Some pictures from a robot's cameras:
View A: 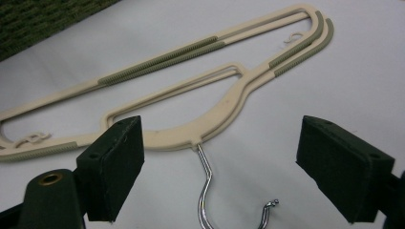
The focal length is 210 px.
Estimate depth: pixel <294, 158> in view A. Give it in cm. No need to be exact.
Along the camera's viewing axis, pixel <294, 158> in view A is 16 cm out.
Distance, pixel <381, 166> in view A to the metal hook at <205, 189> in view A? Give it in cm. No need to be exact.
The distance of pixel <381, 166> in view A from the metal hook at <205, 189> in view A is about 11 cm.
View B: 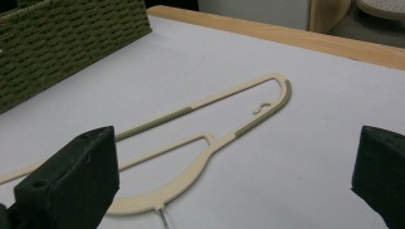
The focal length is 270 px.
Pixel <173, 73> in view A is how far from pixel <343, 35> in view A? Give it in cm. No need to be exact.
As the crow flies, pixel <343, 35> in view A to pixel <173, 73> in view A is 20 cm.
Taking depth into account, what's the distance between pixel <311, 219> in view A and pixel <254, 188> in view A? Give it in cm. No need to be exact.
The 3D distance between pixel <311, 219> in view A and pixel <254, 188> in view A comes to 4 cm.
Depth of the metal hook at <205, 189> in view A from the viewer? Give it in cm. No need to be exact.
The metal hook at <205, 189> in view A has a depth from the camera of 15 cm.
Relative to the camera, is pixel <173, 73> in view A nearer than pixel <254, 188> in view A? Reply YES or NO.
NO
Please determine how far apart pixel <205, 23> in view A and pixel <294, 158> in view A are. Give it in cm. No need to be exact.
The Euclidean distance from pixel <205, 23> in view A to pixel <294, 158> in view A measures 22 cm.
